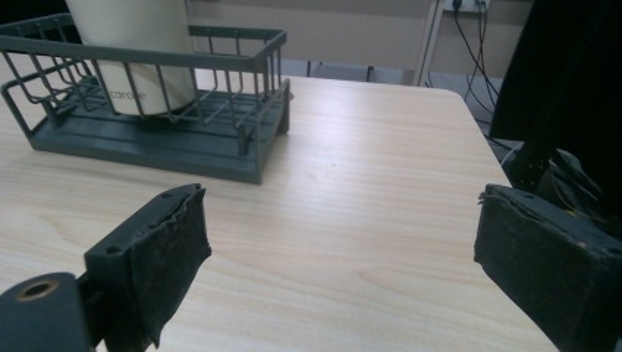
viewer distance to the basket at (147, 147) ... 29 cm
camera range to point (594, 311) ... 6 cm
distant one of point (211, 28), point (524, 223) ... point (211, 28)
viewer distance to point (481, 276) ... 20 cm
front-most of point (307, 134), point (591, 241) ... point (591, 241)
point (492, 21) distance to camera ... 140 cm
d(point (594, 311), the basket at (147, 147)) ... 31 cm
